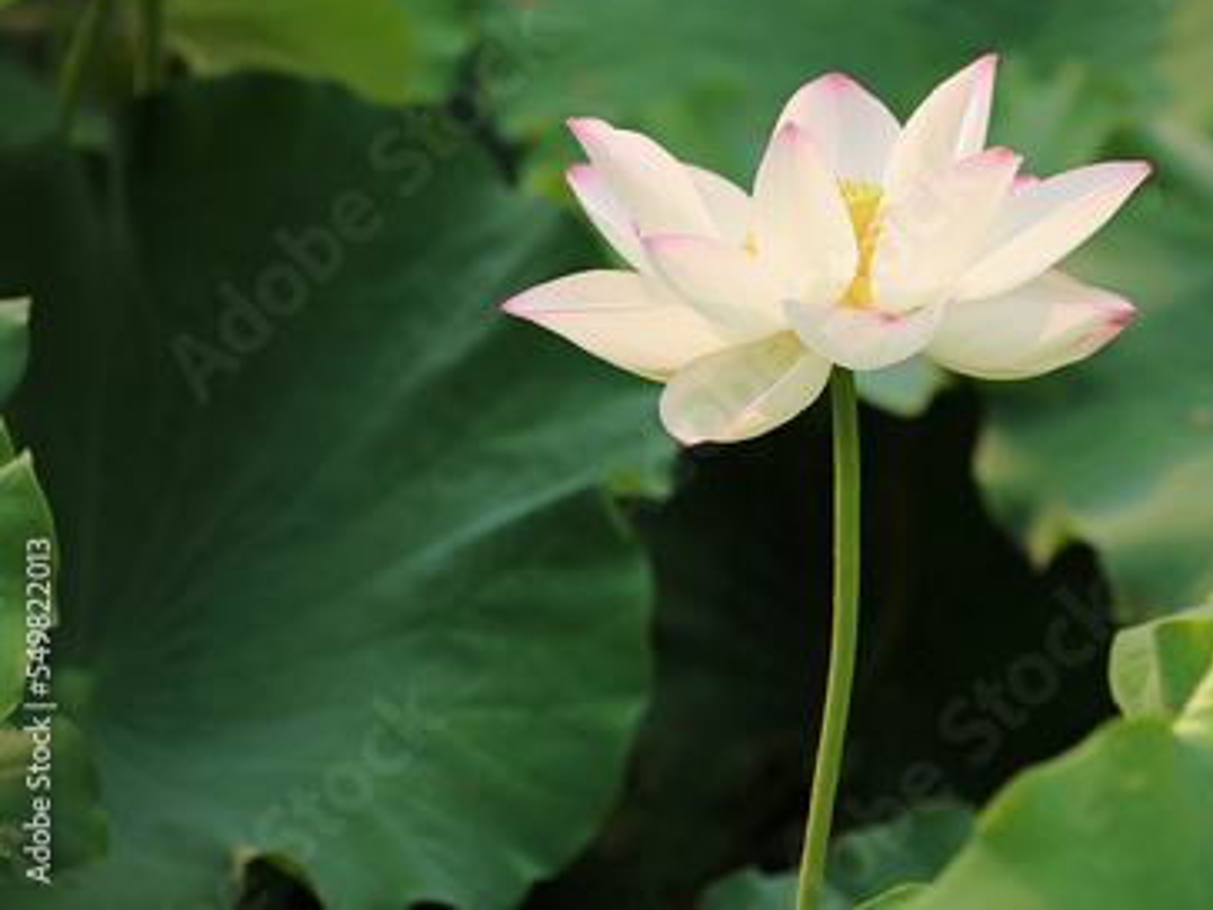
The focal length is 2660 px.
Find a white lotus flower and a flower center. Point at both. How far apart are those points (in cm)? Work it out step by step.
White lotus flower: at (831, 258), depth ≈ 94.4 cm
Flower center: at (864, 238), depth ≈ 98.1 cm
Difference in the image plane ≈ 1.5 cm
Depth difference = 98.1 - 94.4 = 3.7 cm
Total distance = sqrt(difference in the image plane^2 + depth difference^2) = sqrt(1.5^2 + 3.7^2) = 4.0 cm
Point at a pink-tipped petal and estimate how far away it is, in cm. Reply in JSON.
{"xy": [621, 321], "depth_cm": 94.1}
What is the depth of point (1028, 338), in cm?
93.9
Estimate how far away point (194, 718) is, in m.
1.471
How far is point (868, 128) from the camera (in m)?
1.054
